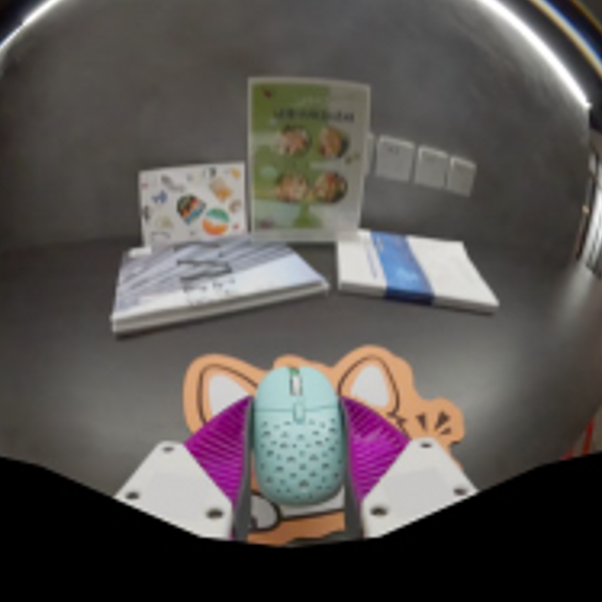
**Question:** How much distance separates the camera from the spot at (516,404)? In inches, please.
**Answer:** 10.0 inches

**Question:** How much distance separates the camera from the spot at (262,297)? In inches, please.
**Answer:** 14.6 inches

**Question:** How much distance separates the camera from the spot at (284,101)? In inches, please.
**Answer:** 15.2 inches

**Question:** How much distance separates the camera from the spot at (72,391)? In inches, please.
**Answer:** 8.4 inches

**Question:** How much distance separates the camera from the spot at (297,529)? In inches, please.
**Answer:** 6.0 inches

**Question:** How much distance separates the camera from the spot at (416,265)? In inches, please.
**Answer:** 18.9 inches

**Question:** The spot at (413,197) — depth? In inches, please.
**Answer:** 23.8 inches

